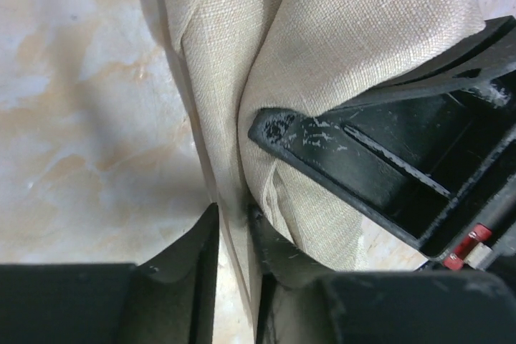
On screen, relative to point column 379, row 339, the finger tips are higher.
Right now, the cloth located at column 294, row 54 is 7.6 cm from the gripper tips.
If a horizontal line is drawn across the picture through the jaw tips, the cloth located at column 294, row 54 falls above it.
